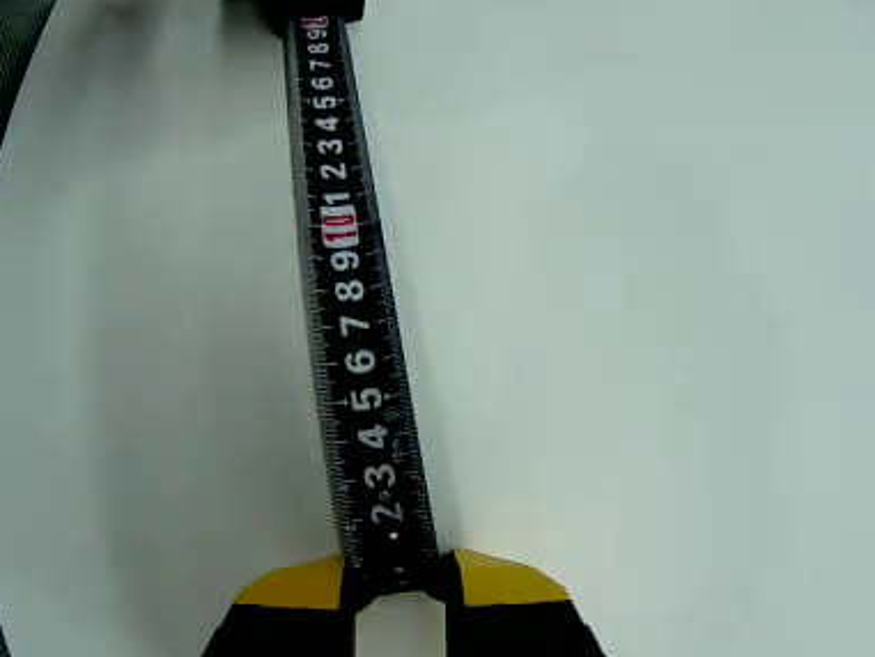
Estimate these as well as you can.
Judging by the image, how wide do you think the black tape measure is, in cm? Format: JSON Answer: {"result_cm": 2.2}
